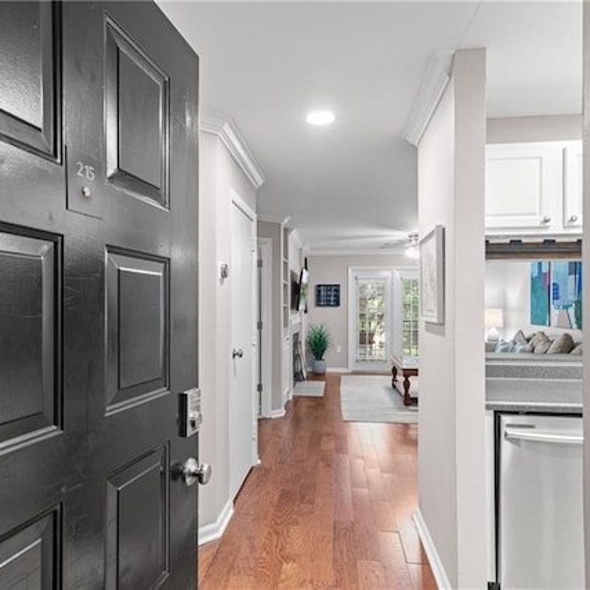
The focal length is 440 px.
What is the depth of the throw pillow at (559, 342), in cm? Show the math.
Endpoints: (549, 346), (574, 346)
Real size: about 12.9 cm
Apparent size = 574 - 549 = 25 px
Depth = focal length * real size / apparent size = 440 * 12.9 / 25 = 227.0 cm
